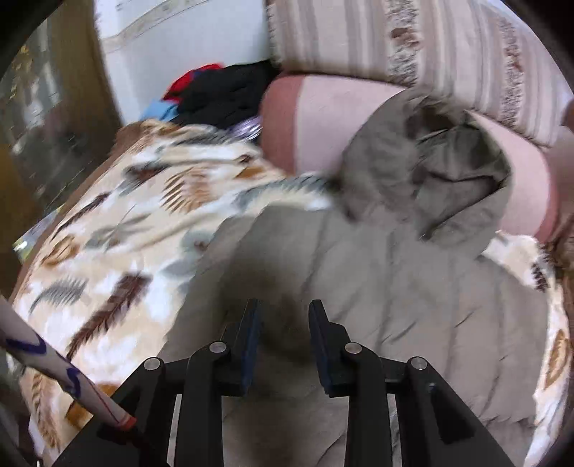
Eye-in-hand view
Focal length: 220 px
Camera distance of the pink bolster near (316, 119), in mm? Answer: 360
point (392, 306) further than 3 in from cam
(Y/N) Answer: Y
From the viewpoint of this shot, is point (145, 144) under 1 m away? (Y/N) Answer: Y
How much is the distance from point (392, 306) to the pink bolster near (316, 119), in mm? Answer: 350
